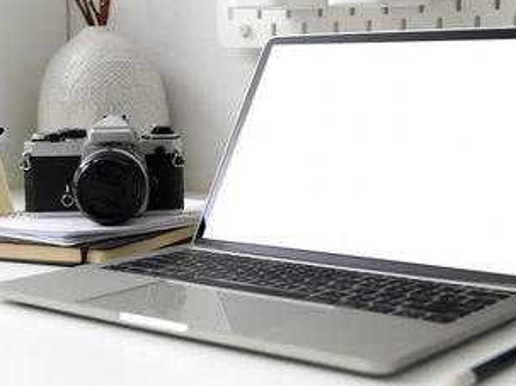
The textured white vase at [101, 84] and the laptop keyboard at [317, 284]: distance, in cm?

57.0 cm

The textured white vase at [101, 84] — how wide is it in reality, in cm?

11.8 cm

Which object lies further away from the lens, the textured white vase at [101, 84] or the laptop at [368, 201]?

the textured white vase

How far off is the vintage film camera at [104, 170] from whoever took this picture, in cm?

116.3 cm

